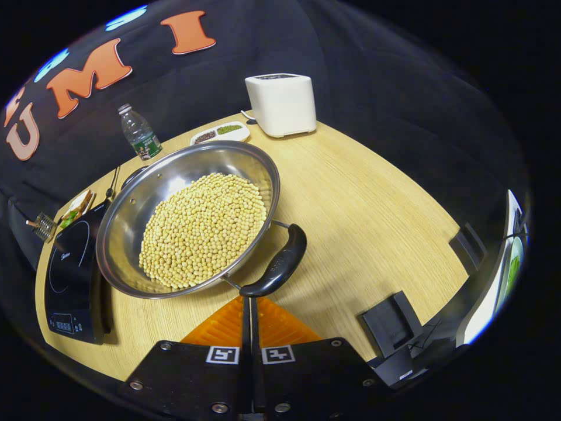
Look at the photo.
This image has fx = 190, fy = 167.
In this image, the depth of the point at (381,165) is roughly twenty-eight centimetres.
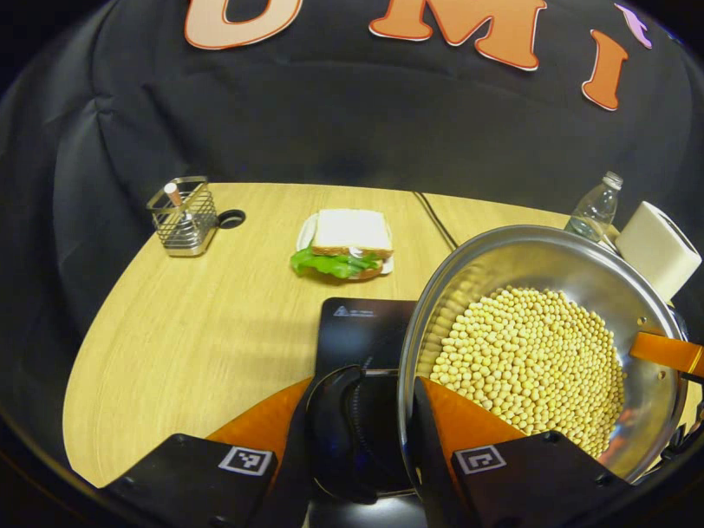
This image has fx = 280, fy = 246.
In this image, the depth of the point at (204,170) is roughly fifty-eight centimetres.
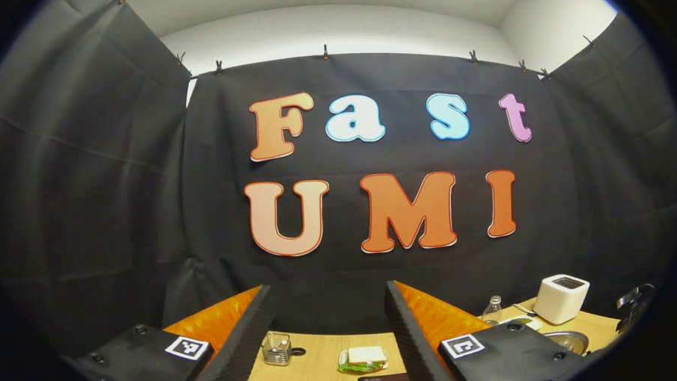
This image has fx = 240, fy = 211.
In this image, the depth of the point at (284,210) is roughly eighty-seven centimetres.
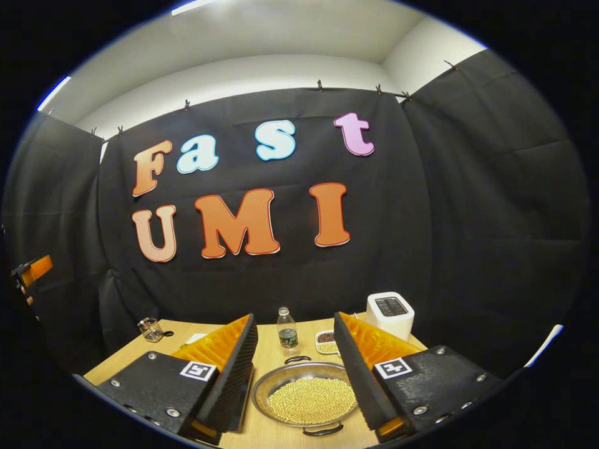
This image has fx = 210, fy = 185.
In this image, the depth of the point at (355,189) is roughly eighty-seven centimetres.
